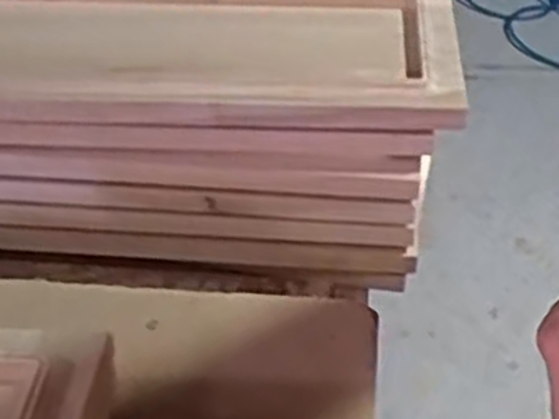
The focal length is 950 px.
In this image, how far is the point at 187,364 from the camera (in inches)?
20.83

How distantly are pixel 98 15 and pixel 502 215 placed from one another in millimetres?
1507

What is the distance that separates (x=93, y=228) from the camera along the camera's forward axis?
2.274ft

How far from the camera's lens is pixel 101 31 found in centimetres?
71.8

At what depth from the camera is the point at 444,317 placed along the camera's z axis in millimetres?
1820

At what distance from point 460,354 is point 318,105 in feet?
3.984

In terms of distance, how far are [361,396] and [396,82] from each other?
23.6 centimetres

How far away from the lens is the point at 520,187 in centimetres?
218.7

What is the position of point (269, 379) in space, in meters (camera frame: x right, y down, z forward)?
(-0.006, 0.094, 0.523)

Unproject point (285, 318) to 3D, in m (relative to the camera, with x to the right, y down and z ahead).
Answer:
(0.004, 0.065, 0.560)

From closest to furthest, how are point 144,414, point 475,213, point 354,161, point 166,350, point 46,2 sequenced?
point 144,414 → point 166,350 → point 354,161 → point 46,2 → point 475,213

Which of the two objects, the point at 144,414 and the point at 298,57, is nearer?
the point at 144,414

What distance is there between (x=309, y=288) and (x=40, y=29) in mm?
274

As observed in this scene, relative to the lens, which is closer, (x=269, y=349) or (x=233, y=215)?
(x=269, y=349)

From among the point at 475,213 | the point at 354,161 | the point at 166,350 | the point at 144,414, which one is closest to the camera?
the point at 144,414

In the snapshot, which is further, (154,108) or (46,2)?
(46,2)

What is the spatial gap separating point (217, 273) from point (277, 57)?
166 millimetres

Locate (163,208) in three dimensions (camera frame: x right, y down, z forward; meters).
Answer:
(-0.080, -0.001, 0.672)

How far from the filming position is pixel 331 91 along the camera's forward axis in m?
0.651

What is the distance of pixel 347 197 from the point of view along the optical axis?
653mm

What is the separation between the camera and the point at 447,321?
1.814 meters

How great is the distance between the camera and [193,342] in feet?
1.790

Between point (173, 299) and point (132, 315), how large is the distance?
0.087 ft
